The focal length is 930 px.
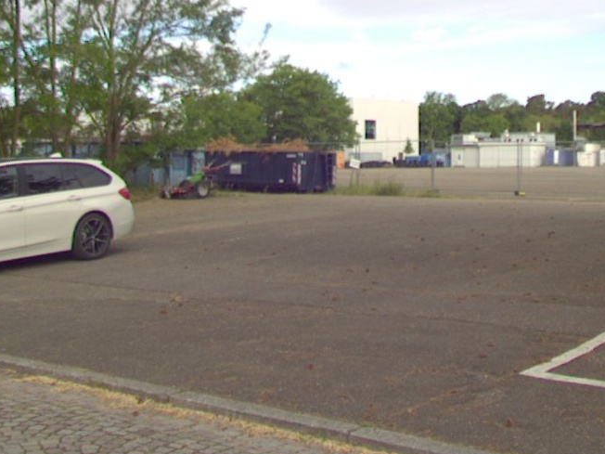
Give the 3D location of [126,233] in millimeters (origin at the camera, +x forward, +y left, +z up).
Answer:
(13599, 2548, -69)

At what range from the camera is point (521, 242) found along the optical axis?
44.9 feet

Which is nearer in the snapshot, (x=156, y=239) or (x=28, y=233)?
(x=28, y=233)

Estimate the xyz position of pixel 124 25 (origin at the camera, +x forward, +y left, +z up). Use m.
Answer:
(27.98, 5.41, 5.98)

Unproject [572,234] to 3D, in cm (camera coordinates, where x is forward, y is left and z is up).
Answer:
(1461, -429, -10)

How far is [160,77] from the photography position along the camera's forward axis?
23.6 meters

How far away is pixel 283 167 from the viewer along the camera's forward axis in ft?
114

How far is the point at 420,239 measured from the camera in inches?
572

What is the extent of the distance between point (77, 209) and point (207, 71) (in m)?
11.4

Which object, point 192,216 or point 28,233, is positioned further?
point 192,216

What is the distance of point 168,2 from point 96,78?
146 inches

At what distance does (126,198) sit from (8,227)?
6.90ft

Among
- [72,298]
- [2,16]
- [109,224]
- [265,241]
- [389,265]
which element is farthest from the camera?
[2,16]

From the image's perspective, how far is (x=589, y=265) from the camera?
37.3 ft

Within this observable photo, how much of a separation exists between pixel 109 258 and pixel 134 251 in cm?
95

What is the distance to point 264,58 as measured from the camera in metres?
25.3

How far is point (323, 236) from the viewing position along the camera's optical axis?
15410mm

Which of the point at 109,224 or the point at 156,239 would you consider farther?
the point at 156,239

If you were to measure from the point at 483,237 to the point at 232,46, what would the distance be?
43.9ft

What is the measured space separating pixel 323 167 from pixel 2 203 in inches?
935

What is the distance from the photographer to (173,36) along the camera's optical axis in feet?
78.8

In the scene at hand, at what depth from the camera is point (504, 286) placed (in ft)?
32.9

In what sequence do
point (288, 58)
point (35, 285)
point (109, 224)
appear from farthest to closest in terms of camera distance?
point (288, 58), point (109, 224), point (35, 285)
